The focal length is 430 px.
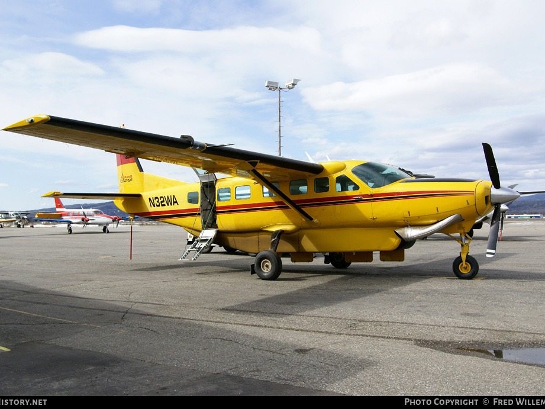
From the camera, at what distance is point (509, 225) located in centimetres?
6002

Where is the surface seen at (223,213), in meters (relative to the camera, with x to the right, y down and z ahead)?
(-1.52, 0.28, 13.46)

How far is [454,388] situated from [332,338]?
6.32ft

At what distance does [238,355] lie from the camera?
16.0 feet

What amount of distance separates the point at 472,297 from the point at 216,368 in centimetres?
561

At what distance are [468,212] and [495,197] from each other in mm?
622

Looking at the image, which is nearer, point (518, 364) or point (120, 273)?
point (518, 364)

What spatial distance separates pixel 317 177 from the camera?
38.1 ft

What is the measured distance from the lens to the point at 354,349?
16.5 ft

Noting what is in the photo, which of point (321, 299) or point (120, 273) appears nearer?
point (321, 299)

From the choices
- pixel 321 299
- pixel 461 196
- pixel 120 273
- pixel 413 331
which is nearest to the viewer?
pixel 413 331

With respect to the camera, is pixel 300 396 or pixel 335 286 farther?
pixel 335 286

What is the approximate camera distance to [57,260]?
1671cm

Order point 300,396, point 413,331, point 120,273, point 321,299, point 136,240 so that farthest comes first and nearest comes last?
point 136,240 > point 120,273 > point 321,299 > point 413,331 > point 300,396

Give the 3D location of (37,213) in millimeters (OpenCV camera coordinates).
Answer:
(-29804, 1202, 55042)

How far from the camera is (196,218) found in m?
14.4

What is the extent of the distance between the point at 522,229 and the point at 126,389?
47.3 m

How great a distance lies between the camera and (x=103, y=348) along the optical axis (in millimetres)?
5225

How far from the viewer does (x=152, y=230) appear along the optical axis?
53.3m

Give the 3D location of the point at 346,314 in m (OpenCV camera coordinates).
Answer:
(1.17, 1.74, 6.88)

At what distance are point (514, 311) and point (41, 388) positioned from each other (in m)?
6.59

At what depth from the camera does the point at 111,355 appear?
4.96 metres

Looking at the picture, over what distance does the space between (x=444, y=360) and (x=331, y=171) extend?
7.31 metres
